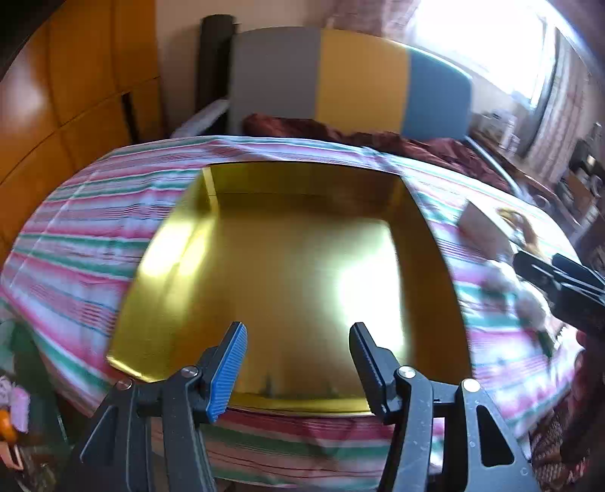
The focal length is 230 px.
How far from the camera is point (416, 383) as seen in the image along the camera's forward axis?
0.219 ft

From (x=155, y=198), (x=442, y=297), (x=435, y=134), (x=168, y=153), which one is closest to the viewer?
(x=442, y=297)

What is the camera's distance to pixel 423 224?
0.741 feet

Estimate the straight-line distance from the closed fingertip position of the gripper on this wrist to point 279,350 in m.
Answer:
0.072

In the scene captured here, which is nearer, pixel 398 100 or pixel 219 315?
pixel 219 315

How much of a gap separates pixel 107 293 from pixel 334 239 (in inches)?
11.20

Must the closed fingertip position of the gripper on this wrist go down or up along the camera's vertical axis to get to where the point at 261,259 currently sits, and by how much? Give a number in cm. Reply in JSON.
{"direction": "up", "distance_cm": 4.1}

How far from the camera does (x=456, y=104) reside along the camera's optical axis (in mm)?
689

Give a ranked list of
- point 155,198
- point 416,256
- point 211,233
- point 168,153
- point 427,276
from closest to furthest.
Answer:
point 427,276, point 416,256, point 211,233, point 155,198, point 168,153

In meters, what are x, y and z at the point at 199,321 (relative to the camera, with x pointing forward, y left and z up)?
(0.201, 0.093, -0.053)

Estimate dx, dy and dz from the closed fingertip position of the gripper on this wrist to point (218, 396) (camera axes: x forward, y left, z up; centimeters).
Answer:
(-5.8, 2.9, -1.4)

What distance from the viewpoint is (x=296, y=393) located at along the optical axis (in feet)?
0.548

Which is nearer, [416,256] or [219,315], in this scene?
[219,315]

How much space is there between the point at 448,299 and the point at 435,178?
1.172 feet

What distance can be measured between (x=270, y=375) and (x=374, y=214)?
0.798ft

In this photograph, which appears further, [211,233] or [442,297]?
[211,233]

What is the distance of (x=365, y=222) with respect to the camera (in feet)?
0.965

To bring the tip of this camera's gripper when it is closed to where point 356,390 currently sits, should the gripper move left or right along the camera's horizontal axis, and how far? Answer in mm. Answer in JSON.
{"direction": "right", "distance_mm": 49}

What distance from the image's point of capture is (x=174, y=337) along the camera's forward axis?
0.188 metres

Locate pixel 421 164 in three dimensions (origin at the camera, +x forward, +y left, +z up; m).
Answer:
(0.440, -0.281, 0.227)

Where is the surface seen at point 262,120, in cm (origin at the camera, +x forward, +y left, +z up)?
(49.0, 8.7, 35.3)

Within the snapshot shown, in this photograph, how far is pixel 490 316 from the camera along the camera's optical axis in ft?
0.677

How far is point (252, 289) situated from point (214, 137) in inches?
15.79

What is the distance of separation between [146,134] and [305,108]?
0.808 m

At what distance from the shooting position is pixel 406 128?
81.0cm

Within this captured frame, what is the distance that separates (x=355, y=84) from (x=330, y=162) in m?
0.653

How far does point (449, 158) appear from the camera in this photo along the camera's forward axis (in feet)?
1.766
